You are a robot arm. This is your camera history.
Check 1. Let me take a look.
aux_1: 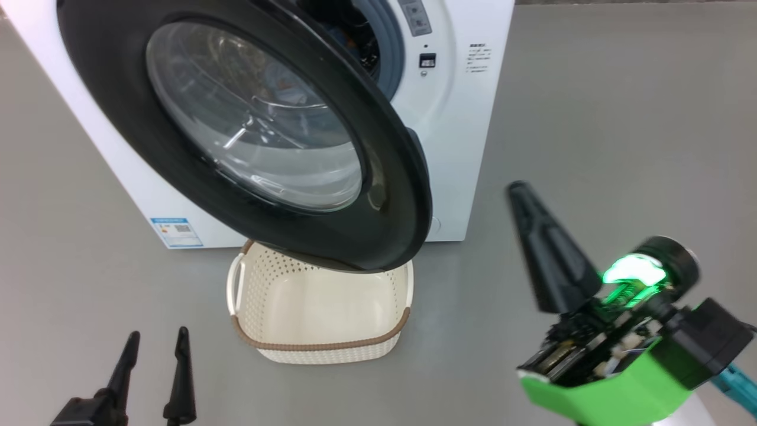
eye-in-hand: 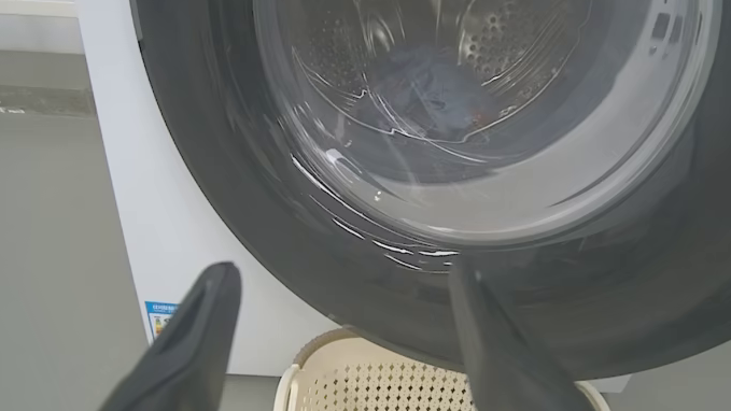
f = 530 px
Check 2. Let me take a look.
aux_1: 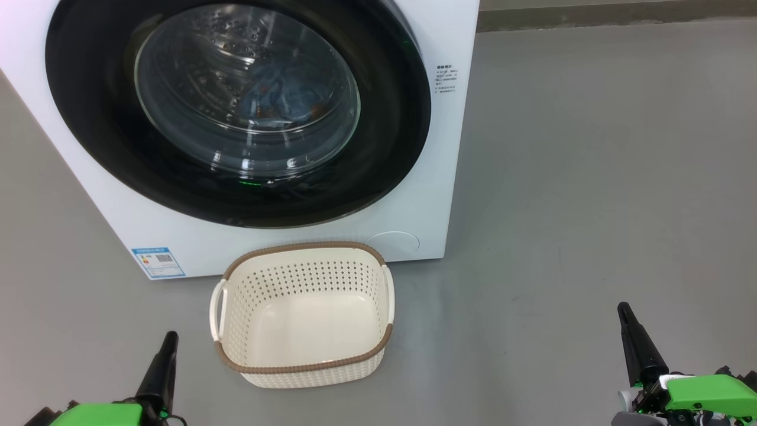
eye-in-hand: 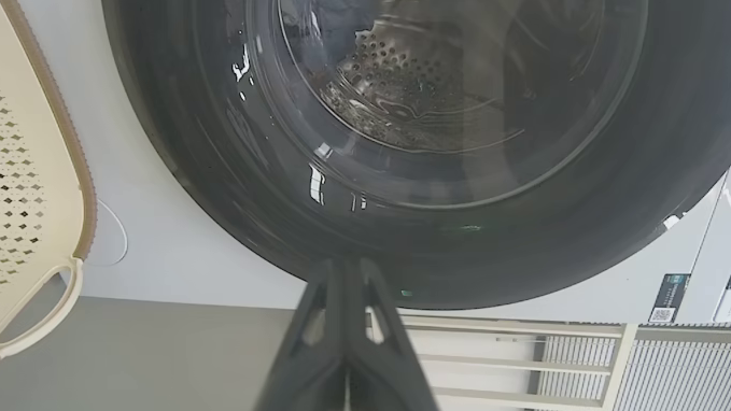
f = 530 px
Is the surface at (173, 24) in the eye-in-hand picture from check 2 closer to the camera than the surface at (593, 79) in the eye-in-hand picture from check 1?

yes

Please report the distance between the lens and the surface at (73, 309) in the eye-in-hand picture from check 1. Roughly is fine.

71 cm

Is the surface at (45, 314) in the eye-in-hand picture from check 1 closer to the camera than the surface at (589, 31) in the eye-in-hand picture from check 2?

no

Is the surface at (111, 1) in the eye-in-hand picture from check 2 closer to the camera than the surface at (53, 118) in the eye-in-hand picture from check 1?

yes

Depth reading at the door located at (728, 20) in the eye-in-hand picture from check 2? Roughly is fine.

32 cm

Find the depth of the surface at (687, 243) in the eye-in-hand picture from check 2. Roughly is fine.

45 cm

